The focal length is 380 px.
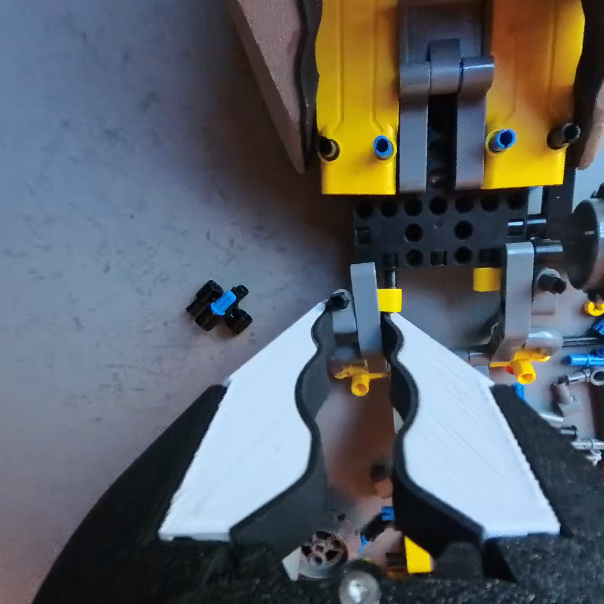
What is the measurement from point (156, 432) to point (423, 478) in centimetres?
15.5

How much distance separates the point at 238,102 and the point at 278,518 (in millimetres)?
141

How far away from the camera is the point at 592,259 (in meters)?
0.111

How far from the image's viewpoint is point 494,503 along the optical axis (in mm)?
59

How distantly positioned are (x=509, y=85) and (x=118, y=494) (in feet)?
0.439

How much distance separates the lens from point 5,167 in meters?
0.174

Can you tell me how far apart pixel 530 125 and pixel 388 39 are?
0.045m

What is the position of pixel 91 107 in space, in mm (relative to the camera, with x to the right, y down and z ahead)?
(-72, -68, 164)

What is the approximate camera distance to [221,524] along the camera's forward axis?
6.3 cm

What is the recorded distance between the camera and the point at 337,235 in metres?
0.156

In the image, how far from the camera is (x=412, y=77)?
10.5 cm

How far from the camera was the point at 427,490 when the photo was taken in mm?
63

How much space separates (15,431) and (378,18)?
22.6cm

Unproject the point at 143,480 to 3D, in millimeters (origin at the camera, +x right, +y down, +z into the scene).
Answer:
(-28, 34, 73)

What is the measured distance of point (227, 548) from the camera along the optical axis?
0.196 ft

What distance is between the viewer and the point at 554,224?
12.1 cm

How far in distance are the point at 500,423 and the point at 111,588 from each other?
0.244 ft

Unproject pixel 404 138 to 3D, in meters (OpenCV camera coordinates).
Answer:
(0.031, -0.046, 0.114)
